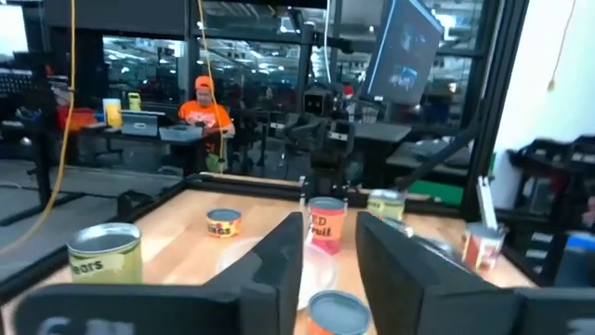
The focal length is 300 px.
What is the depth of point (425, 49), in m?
1.287
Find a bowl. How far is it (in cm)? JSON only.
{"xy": [321, 269], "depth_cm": 41.9}
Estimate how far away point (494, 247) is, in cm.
51.2
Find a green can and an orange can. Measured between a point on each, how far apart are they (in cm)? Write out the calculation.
Green can: at (385, 199), depth ≈ 54.0 cm
Orange can: at (224, 219), depth ≈ 54.9 cm
Offset in the image plane ≈ 29.3 cm
Depth offset = 54.9 - 54.0 = 0.9 cm
Total distance = √(offset in the image plane² + depth offset²) = √(29.3² + 0.9²) = 29.3 cm
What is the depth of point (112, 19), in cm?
331.7
